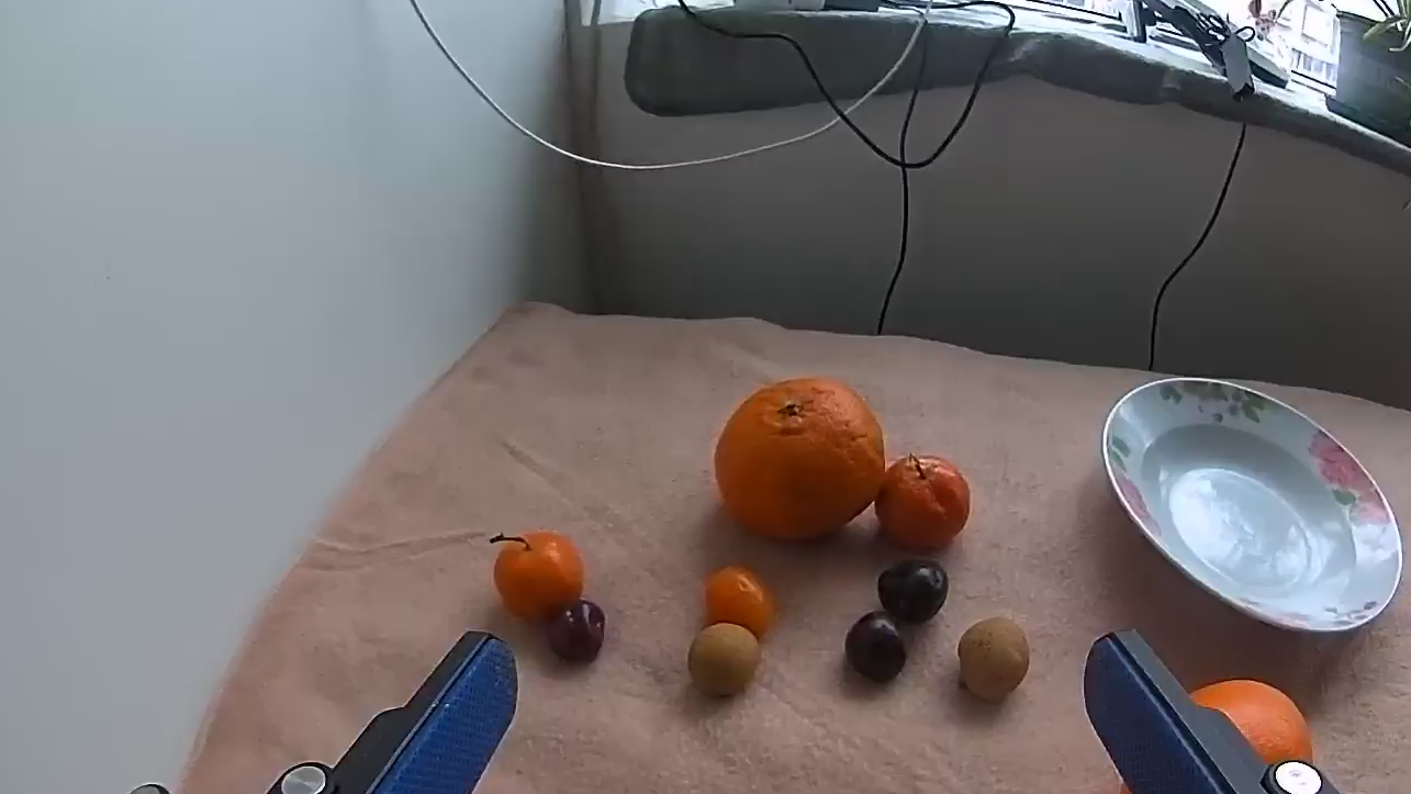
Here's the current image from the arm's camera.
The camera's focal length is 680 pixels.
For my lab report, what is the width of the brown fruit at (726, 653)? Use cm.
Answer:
2.5 centimetres
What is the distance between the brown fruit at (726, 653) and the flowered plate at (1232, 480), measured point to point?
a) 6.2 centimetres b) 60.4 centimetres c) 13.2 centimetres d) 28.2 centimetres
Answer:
d) 28.2 centimetres
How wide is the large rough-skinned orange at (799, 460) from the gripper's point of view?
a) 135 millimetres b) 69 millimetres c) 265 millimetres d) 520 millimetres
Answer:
b) 69 millimetres
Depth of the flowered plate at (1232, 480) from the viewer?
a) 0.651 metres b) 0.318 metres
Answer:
b) 0.318 metres
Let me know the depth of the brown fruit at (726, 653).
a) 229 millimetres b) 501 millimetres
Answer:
a) 229 millimetres
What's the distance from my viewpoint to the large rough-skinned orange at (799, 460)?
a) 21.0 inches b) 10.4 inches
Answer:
b) 10.4 inches
